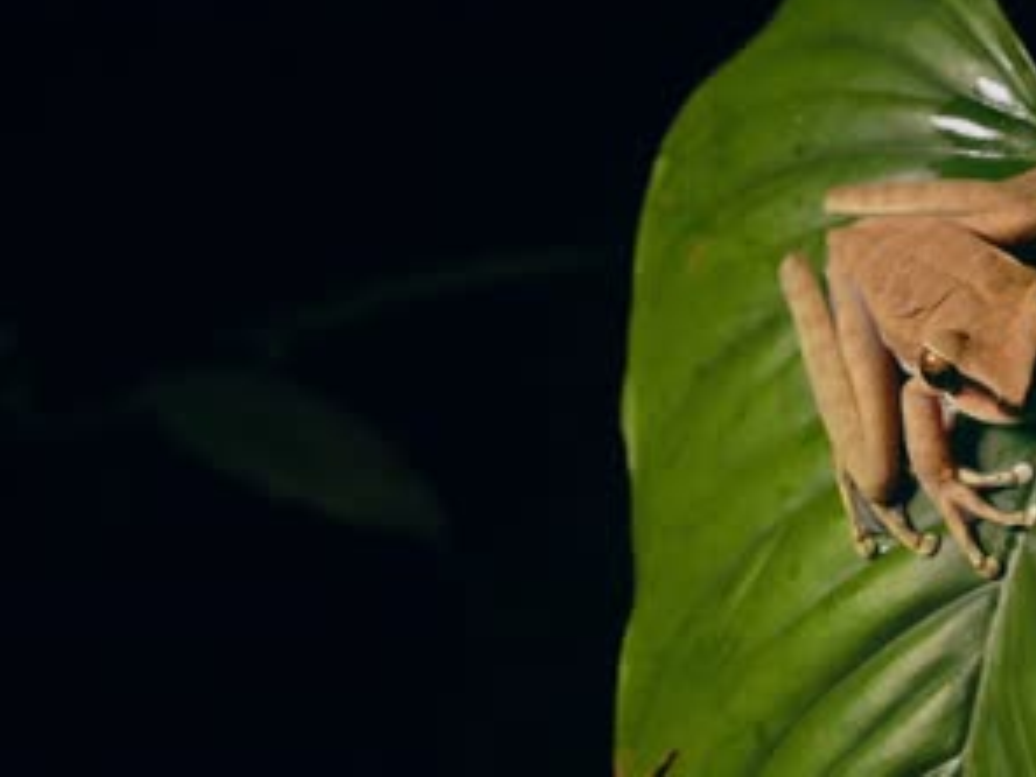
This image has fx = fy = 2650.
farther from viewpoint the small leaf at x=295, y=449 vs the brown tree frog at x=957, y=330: small leaf
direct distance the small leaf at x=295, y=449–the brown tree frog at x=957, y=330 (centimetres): 17.1
